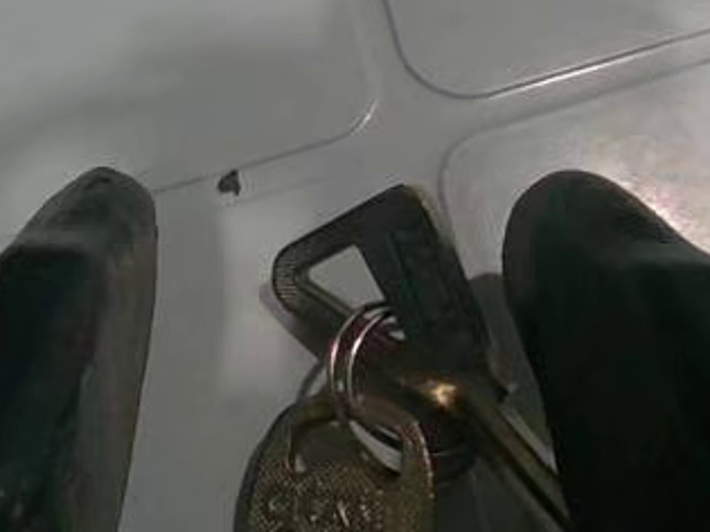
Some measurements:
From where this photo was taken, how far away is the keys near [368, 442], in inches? 4.1 inches
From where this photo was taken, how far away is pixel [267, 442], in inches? 4.1 inches
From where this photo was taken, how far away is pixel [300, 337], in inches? 4.5 inches
